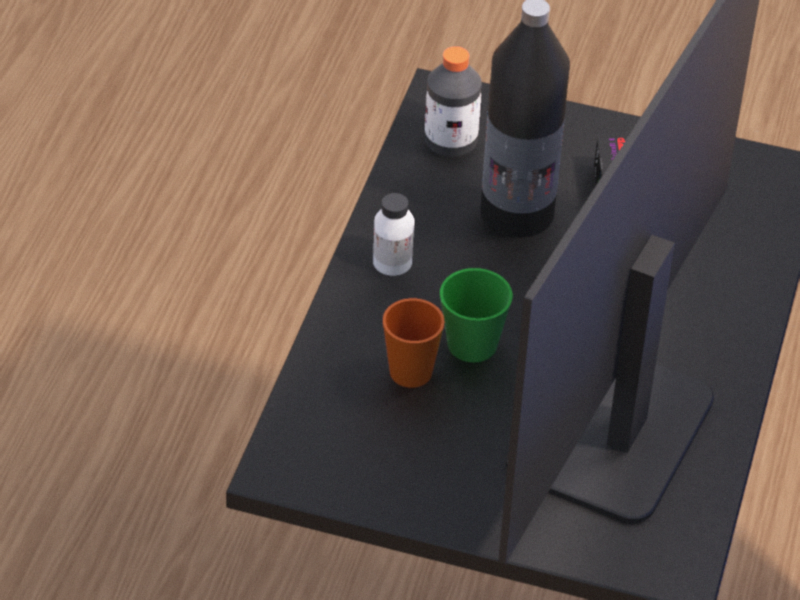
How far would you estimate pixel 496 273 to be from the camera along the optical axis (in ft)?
9.316

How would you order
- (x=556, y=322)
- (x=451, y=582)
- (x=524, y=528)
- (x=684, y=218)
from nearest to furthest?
(x=556, y=322)
(x=524, y=528)
(x=684, y=218)
(x=451, y=582)

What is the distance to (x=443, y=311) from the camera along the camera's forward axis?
2706 mm

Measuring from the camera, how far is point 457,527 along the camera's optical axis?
2577mm

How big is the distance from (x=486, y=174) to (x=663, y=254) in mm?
423

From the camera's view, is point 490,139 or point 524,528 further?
point 490,139

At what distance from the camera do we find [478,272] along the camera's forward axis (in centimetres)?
273.0

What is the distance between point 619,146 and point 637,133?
640mm

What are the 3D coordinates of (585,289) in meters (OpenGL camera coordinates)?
(0.175, 0.010, -2.310)

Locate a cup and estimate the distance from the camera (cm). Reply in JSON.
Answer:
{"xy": [412, 340], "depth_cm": 272.6}

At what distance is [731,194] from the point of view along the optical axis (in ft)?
9.660

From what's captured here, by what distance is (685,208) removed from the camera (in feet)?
8.558

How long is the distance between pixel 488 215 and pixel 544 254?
0.081 meters

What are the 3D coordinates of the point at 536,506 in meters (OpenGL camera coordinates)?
(0.136, -0.205, -2.442)

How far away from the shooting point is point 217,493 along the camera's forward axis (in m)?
3.783

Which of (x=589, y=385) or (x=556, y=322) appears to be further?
(x=589, y=385)

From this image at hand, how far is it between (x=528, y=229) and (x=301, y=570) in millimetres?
992

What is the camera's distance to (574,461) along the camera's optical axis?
2632mm
